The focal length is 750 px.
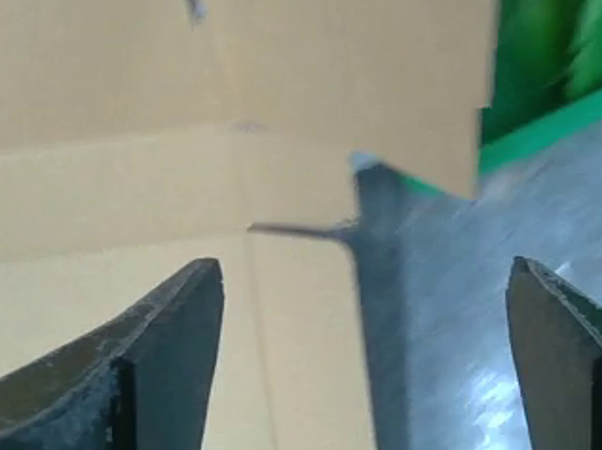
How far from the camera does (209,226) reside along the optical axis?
392mm

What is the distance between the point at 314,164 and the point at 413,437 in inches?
6.07

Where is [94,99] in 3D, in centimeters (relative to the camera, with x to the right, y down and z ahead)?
(-10.2, -6.3, 37.8)

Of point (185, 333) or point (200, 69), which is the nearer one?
point (185, 333)

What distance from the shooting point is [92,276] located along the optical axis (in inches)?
15.69

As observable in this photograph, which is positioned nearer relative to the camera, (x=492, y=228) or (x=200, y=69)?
(x=200, y=69)

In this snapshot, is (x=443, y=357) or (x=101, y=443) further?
(x=443, y=357)

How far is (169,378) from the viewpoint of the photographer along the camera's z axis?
0.111 m

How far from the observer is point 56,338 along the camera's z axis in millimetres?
402

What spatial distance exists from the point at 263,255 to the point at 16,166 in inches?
5.32

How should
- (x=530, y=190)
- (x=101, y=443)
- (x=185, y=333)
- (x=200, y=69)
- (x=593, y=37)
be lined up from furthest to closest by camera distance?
1. (x=530, y=190)
2. (x=200, y=69)
3. (x=593, y=37)
4. (x=185, y=333)
5. (x=101, y=443)

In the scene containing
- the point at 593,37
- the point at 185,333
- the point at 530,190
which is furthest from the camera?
the point at 530,190

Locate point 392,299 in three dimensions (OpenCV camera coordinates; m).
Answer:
(0.050, 0.040, 0.404)

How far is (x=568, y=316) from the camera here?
0.353 feet

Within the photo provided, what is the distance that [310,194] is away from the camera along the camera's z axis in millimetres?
379

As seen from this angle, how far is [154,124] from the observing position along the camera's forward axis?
0.386m

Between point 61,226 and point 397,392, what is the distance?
19.6cm

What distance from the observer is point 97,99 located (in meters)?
0.378

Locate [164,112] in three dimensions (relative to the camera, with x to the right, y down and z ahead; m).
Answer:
(-0.069, -0.057, 0.383)

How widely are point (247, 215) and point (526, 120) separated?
6.25 inches

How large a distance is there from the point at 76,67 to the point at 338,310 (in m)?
0.182

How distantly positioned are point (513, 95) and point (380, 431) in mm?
196

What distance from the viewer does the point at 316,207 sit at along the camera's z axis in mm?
379
